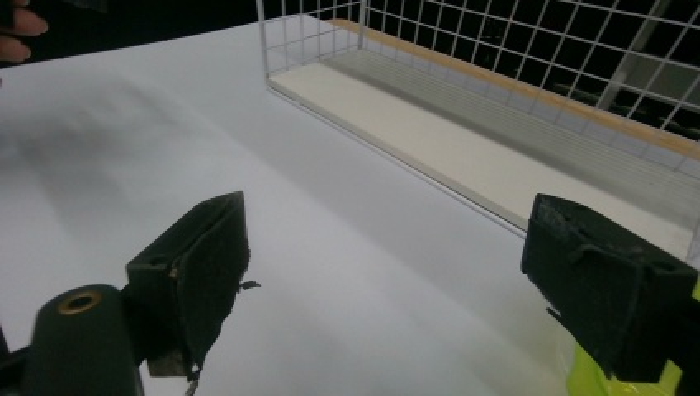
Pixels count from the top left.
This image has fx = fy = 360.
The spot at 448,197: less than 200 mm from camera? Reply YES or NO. NO
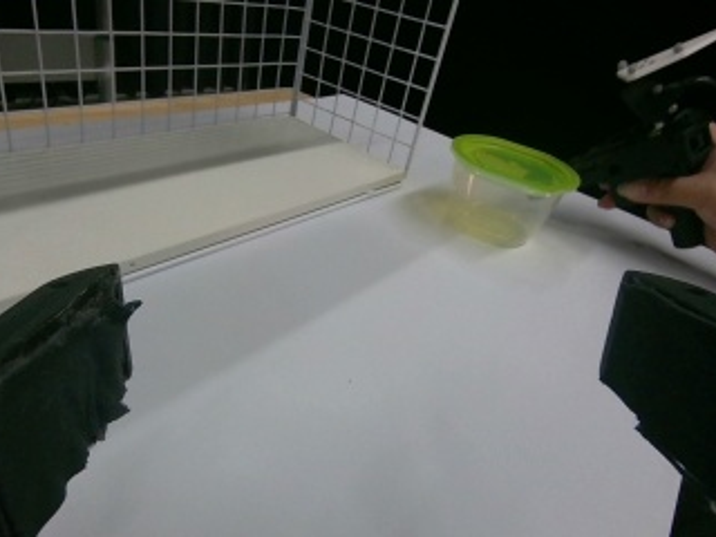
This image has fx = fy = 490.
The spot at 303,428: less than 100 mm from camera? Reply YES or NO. NO
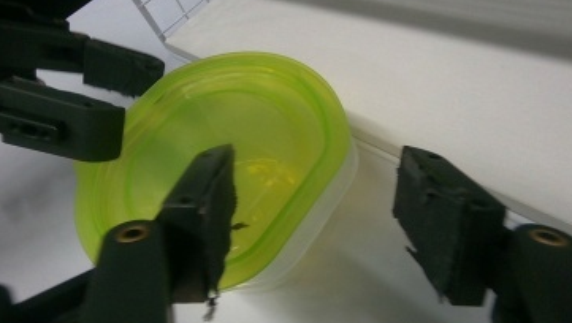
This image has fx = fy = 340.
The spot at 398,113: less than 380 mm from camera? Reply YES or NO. YES
